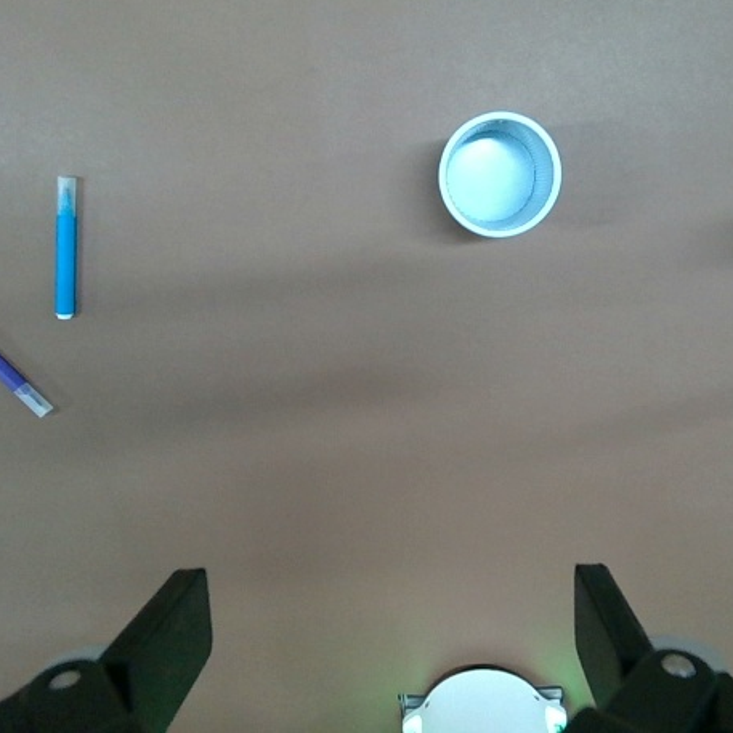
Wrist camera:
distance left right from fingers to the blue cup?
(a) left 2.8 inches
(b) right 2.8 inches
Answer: (b) right 2.8 inches
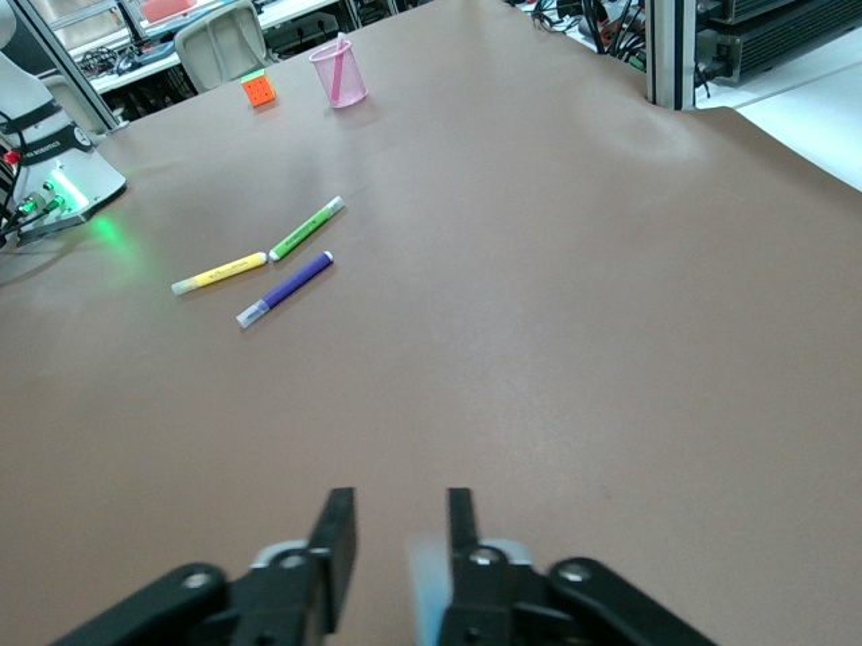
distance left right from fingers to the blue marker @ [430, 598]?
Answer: right 0.4 inches
